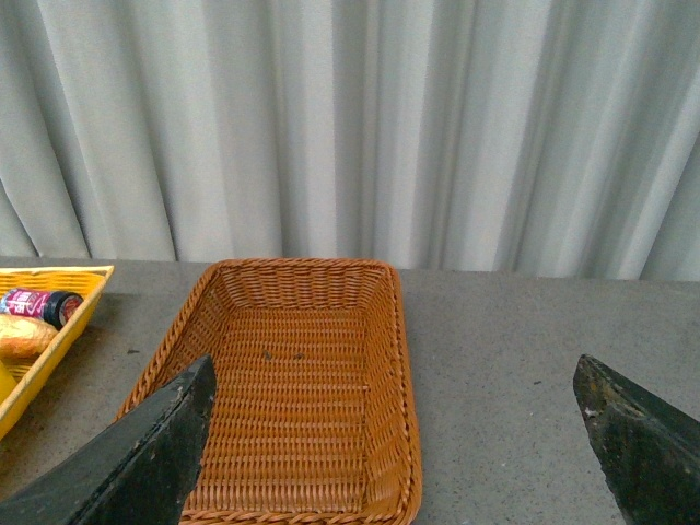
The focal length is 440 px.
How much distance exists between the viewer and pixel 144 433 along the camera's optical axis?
0.242ft

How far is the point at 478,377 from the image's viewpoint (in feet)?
1.594

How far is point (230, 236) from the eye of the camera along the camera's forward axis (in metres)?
0.675

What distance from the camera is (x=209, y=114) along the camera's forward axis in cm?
57.3

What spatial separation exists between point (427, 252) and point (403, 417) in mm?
386

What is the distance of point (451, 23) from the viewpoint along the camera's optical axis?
21.40 inches

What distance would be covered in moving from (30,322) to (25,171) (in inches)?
9.83

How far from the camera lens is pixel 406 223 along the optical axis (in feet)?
2.185

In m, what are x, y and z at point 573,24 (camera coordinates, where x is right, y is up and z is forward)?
(0.279, 0.305, 0.540)

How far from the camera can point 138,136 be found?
1.972 feet

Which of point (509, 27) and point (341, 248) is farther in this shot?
point (341, 248)

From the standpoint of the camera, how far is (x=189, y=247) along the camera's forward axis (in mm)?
713

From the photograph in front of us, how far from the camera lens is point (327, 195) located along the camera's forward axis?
640 mm

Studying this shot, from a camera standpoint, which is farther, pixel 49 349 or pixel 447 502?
pixel 49 349

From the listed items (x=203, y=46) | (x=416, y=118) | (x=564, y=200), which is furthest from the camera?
(x=564, y=200)

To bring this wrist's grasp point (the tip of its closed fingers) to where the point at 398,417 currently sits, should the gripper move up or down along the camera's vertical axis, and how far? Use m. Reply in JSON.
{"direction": "down", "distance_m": 0.104}

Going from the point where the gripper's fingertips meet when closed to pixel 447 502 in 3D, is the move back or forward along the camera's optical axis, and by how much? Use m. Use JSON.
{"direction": "forward", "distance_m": 0.260}

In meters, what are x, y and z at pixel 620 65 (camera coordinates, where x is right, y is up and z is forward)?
(0.330, 0.248, 0.526)

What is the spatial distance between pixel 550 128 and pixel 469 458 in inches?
18.28

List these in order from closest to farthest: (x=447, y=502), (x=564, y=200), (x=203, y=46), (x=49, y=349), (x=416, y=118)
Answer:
(x=447, y=502) → (x=49, y=349) → (x=203, y=46) → (x=416, y=118) → (x=564, y=200)

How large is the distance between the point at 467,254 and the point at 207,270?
15.67 inches

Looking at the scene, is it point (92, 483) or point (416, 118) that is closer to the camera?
point (92, 483)

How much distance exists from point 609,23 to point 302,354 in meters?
0.540

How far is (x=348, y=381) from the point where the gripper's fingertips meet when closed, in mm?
375

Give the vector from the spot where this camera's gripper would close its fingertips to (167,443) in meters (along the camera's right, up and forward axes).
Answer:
(-0.041, -0.010, -0.021)

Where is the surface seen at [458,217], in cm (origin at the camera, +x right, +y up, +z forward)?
(17.0, 8.0, 68.3)

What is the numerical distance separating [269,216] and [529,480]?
1.566 feet
